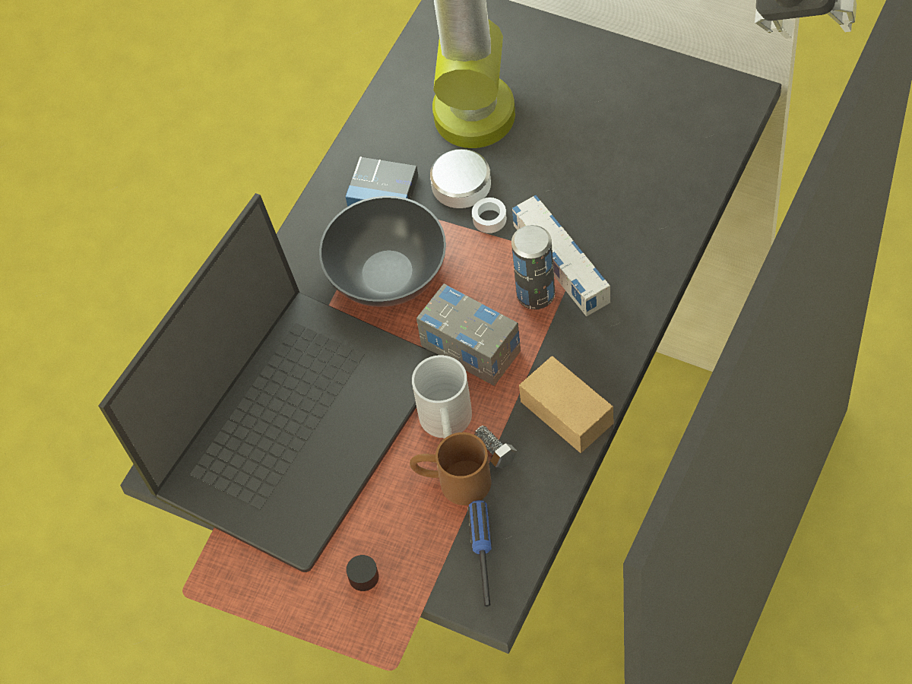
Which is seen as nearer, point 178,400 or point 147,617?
point 178,400

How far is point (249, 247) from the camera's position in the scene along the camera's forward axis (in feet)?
8.06

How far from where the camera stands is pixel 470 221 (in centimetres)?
266.6

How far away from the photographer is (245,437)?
249.7 centimetres

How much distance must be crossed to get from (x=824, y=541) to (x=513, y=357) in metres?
1.02

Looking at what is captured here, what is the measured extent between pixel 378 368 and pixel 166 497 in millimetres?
329

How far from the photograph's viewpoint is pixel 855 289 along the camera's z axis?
2.89 metres

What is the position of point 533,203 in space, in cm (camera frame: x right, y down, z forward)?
(10.7, -19.3, 262.0)

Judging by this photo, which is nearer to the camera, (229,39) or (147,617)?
(147,617)

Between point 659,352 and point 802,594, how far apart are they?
546 millimetres

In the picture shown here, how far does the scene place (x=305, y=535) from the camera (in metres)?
2.41

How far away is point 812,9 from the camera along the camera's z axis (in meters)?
2.44

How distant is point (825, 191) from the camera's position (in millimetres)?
2235

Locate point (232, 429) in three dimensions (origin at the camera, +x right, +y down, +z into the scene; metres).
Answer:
(-0.296, 0.116, 2.504)

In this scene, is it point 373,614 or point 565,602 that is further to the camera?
point 565,602

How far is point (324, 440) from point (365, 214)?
0.35 m

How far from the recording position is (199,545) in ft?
11.19
